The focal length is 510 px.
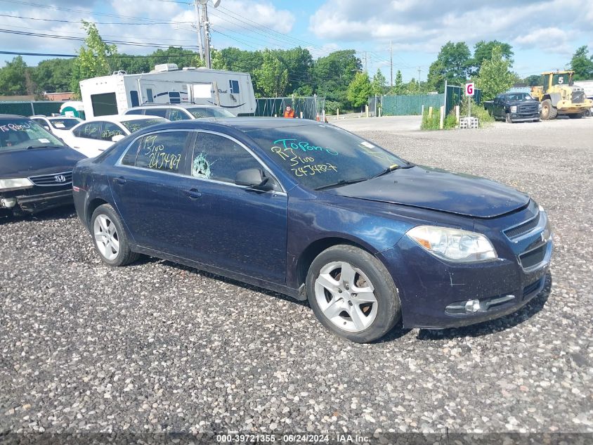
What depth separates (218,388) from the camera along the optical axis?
3.30 metres

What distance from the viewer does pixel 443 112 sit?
27.6 metres

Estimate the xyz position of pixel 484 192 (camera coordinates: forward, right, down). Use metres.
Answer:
(4.01, 1.48, -0.24)

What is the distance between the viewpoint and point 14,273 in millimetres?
5655

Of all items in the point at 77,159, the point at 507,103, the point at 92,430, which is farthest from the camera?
the point at 507,103

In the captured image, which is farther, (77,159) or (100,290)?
(77,159)

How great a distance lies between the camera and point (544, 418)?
112 inches

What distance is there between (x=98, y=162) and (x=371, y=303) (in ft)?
12.0

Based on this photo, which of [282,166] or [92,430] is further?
[282,166]

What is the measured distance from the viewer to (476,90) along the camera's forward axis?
1661 inches

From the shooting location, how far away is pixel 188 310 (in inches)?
177

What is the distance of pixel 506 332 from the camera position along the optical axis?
3.81 meters

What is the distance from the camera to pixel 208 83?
2071 cm

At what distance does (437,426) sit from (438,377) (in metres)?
0.50

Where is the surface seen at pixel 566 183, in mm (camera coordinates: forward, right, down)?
(9684, 5134, -734)

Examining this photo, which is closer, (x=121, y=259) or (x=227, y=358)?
(x=227, y=358)

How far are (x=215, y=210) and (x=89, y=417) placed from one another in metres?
1.94

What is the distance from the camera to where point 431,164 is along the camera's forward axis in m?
12.9

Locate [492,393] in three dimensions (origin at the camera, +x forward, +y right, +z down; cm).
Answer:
(310, 120, 104)

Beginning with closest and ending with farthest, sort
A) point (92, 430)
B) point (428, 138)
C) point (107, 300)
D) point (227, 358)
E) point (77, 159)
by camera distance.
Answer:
point (92, 430) → point (227, 358) → point (107, 300) → point (77, 159) → point (428, 138)

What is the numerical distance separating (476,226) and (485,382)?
100 centimetres

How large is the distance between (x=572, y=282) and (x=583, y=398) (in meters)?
1.98

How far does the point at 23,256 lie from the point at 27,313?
1974 millimetres
